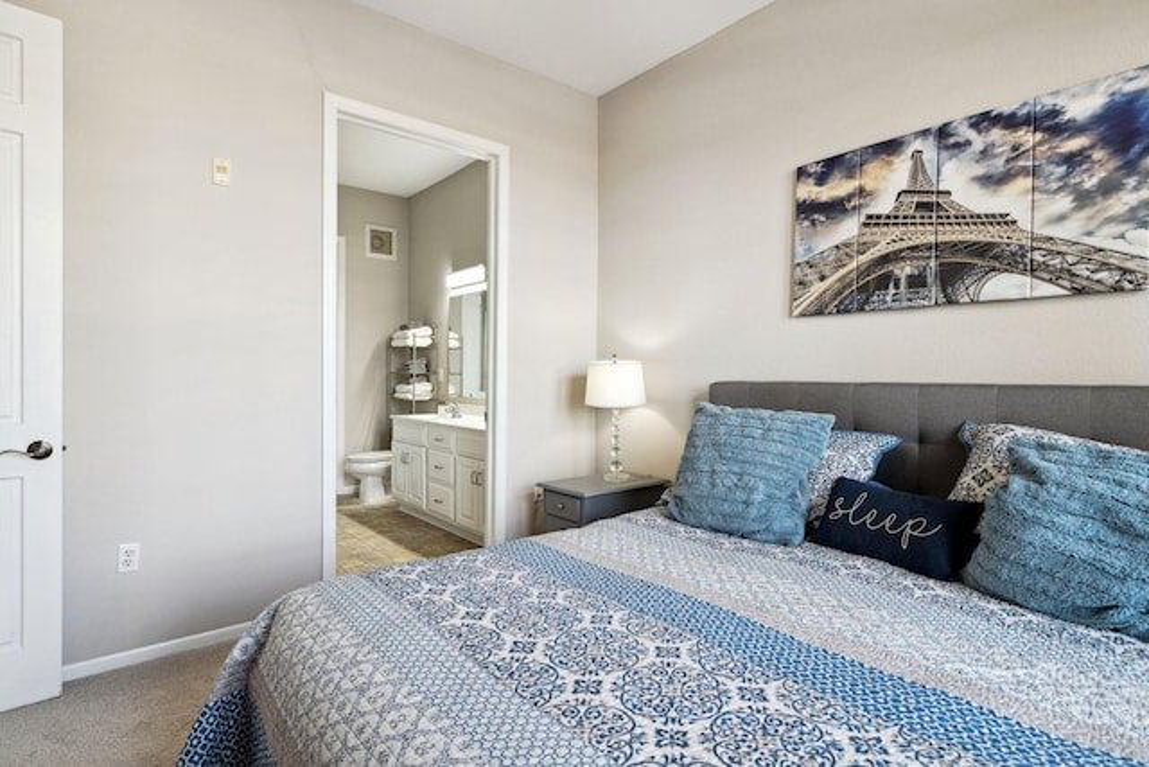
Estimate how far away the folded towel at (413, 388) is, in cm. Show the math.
Endpoints: (394, 389), (433, 389)
Real span ≈ 33.1 cm
Apparent span = 433 - 394 = 39 px
Focal length ≈ 610 px
Depth = focal length × real span / apparent span = 610 × 33.1 / 39 = 517.7 cm
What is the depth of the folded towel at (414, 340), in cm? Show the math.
Endpoints: (389, 340), (433, 341)
Real span ≈ 37.6 cm
Apparent span = √((433 - 389)² + (341 - 340)²) = 44 px
Depth = focal length × real span / apparent span = 610 × 37.6 / 44 = 521.3 cm
